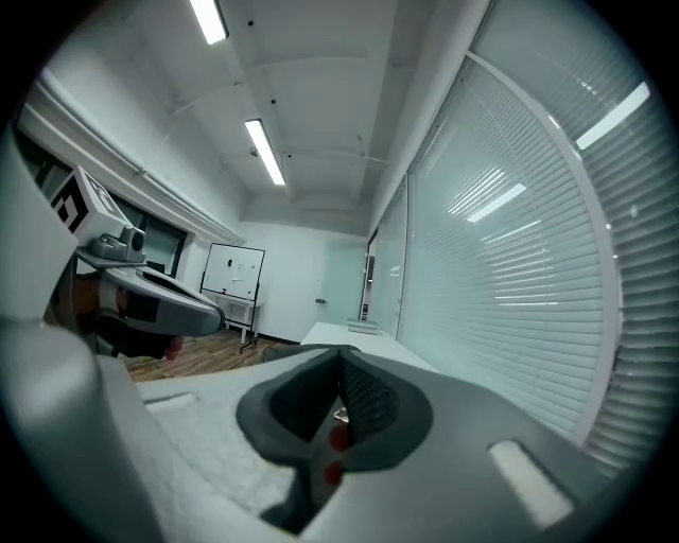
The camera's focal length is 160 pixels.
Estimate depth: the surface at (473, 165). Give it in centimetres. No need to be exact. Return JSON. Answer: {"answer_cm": 51}
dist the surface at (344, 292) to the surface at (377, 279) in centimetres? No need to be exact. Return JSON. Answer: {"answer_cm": 128}
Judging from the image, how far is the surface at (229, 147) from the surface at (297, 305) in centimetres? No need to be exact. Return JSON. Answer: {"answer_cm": 346}
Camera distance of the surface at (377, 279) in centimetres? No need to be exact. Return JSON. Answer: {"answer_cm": 208}
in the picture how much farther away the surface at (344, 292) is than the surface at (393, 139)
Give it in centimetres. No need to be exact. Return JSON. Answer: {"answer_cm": 117}
